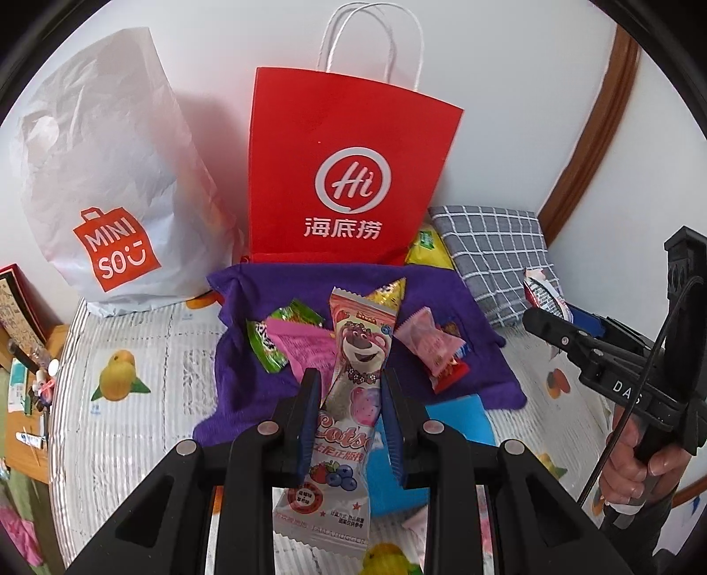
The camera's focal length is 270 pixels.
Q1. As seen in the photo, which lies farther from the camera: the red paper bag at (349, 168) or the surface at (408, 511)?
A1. the red paper bag at (349, 168)

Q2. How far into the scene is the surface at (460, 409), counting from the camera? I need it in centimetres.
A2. approximately 23.0 centimetres

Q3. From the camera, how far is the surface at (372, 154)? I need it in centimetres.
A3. approximately 25.4 centimetres

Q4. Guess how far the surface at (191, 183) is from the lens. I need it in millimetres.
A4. approximately 218 millimetres

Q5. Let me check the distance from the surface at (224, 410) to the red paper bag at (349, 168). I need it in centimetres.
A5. approximately 26.6 centimetres

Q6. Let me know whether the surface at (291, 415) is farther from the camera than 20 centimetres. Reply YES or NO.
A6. NO

